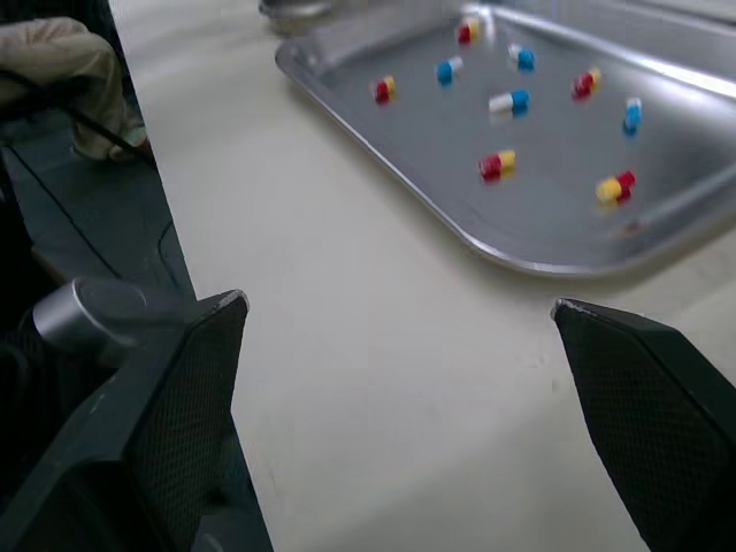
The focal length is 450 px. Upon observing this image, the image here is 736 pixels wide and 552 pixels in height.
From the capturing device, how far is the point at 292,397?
163mm

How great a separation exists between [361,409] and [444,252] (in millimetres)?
79

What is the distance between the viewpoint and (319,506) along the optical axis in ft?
0.446

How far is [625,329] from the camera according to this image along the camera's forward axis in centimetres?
7.7

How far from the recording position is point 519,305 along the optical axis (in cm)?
17.1

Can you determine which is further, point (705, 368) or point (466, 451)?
point (466, 451)

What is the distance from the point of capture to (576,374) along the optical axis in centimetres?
9.5

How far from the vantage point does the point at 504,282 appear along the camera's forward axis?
0.590 ft

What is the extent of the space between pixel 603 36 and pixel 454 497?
1.060ft

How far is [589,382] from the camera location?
8.9 cm

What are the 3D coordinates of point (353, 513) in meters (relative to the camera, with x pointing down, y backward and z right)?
(0.069, -0.133, -0.005)

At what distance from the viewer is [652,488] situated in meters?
0.070

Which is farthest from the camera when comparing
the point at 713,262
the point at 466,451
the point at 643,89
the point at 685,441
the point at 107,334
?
the point at 107,334

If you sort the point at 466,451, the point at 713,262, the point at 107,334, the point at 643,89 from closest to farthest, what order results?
the point at 466,451
the point at 713,262
the point at 643,89
the point at 107,334

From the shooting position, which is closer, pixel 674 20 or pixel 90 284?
pixel 674 20

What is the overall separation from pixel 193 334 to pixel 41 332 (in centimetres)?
37.4

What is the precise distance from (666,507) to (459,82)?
29.5 centimetres

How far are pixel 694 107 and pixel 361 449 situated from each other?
251mm

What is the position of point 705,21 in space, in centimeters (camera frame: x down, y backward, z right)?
(-14.9, -25.6, 19.3)

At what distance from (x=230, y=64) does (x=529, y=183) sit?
30.7cm

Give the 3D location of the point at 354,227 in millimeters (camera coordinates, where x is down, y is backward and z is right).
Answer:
(-26, -221, -7)

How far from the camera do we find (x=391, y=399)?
0.155 m
